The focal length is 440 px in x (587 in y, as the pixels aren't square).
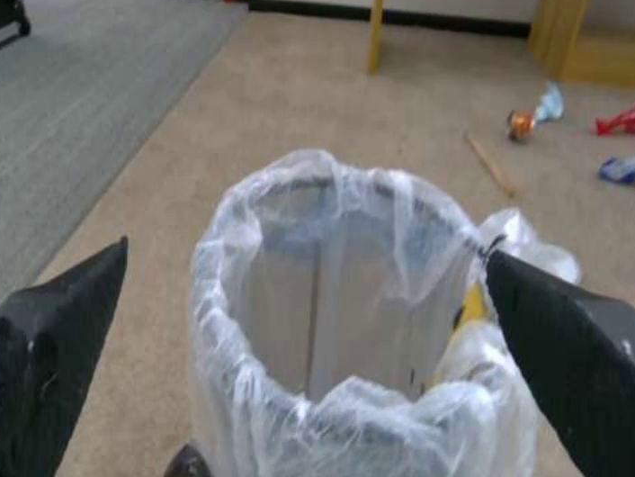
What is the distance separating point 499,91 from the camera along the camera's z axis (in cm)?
149.0

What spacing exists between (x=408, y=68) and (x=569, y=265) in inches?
36.81

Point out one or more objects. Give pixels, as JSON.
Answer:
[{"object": "small blue trash bin", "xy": [346, 369]}]

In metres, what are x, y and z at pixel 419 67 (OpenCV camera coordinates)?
(0.359, -0.451, 1.611)

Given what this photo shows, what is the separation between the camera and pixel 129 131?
1.103 meters

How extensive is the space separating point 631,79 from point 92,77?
1.774m

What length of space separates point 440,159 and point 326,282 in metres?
0.765

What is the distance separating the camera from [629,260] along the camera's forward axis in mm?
861

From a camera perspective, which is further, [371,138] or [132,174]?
[371,138]

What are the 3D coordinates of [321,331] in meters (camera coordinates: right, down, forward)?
(0.005, 0.069, 0.433)

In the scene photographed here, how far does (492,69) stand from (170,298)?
1387 mm

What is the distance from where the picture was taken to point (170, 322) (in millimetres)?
650

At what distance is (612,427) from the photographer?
0.284ft

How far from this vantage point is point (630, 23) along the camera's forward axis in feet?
6.362

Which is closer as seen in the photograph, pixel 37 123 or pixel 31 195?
pixel 31 195

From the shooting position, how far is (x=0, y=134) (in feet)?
3.425

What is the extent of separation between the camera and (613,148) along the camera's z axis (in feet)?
4.029

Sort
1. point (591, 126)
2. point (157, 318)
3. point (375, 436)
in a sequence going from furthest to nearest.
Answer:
point (591, 126) → point (157, 318) → point (375, 436)
